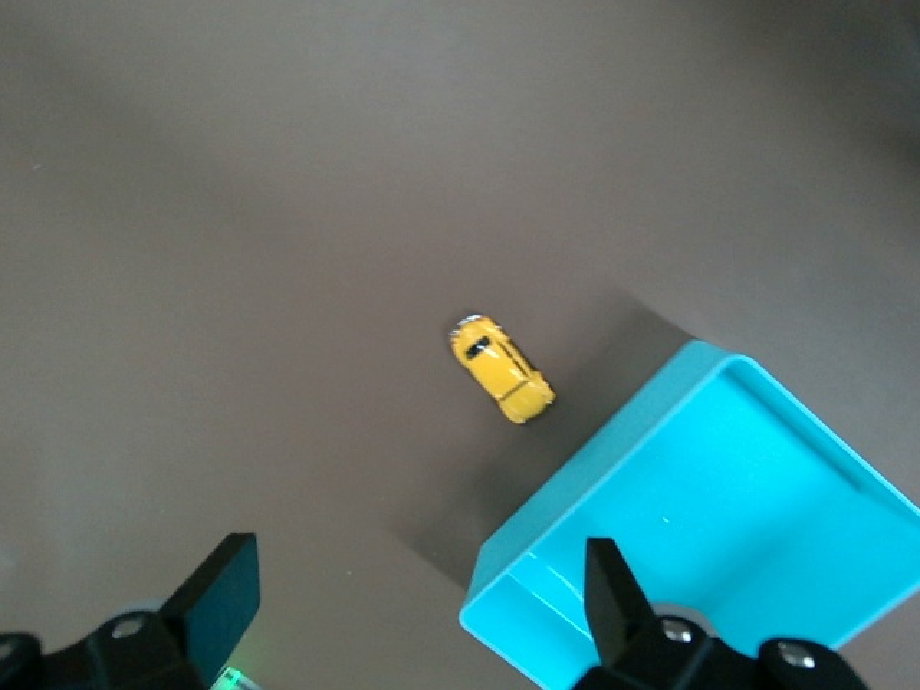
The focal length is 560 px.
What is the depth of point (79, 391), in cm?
56.0
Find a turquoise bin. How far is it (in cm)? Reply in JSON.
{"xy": [745, 518], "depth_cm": 52.8}
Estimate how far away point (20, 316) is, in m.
0.548
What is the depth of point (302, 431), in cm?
54.9
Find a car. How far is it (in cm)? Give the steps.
Pixel: (486, 352)
Opposite edges: (460, 321), (538, 413)
Apparent size = sqrt((538 - 460)^2 + (413 - 321)^2) = 121 px
True size: about 10.8 cm
Depth = focal length * true size / apparent size = 560 * 10.8 / 121 = 50.0 cm
